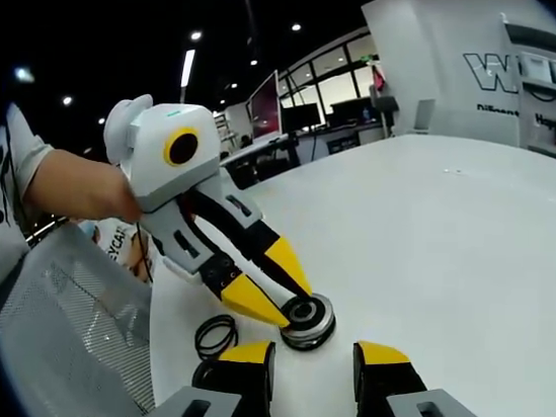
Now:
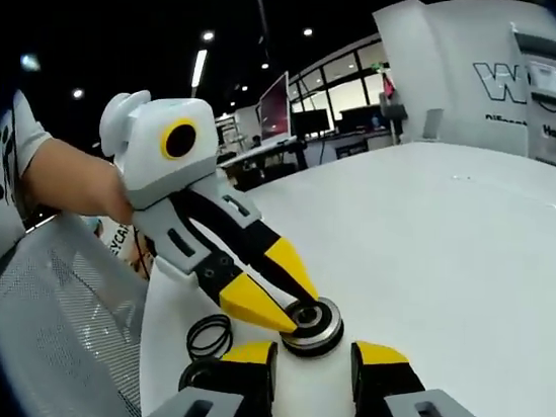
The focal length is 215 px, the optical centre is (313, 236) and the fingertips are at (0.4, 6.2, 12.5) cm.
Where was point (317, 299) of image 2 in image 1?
[311, 295]
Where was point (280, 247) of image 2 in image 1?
[278, 246]
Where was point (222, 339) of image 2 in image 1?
[228, 338]
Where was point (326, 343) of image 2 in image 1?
[320, 335]
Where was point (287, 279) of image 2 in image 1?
[285, 277]
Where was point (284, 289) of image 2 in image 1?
[283, 286]
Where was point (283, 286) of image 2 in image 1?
[282, 283]
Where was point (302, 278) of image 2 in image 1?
[298, 276]
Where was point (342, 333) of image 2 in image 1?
[335, 325]
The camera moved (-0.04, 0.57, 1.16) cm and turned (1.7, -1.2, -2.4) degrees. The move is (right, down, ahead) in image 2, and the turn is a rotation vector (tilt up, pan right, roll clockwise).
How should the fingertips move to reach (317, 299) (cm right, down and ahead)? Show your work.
Same point in image 1: (311, 295)
Lens distortion: small
Without the rotation = (311, 295) rotated by (-1.7, 1.2, 2.4) degrees = (313, 302)
Shift in x = 313 - 317 = -4 px, too small to triangulate
Estimated depth ≈ 14.3 cm
Right of the camera = (x - centre x) * depth / focal length = (317 - 313) * 14.3 / 215 = 0.3 cm
Down from the camera = (y - centre y) * depth / focal length = (299 - 236) * 14.3 / 215 = 4.2 cm
Offset = (right, down, depth) - fingertips = (0.3, 4.2, 14.3) - (0.4, 6.2, 12.5) = (-0.1, -2.0, 1.8) cm
Between the fingers? no
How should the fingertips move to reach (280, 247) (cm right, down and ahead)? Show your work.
Same point in image 1: (278, 246)
Lens distortion: small
Without the rotation = (278, 246) rotated by (-1.7, 1.2, 2.4) degrees = (282, 251)
Shift in y = 251 - 247 = 4 px, too small to triangulate
Estimated depth ≈ 14.4 cm
Right of the camera = (x - centre x) * depth / focal length = (280 - 313) * 14.4 / 215 = -2.2 cm
Down from the camera = (y - centre y) * depth / focal length = (247 - 236) * 14.4 / 215 = 0.7 cm
Offset = (right, down, depth) - fingertips = (-2.2, 0.7, 14.4) - (0.4, 6.2, 12.5) = (-2.6, -5.5, 1.9) cm
Between the fingers? no
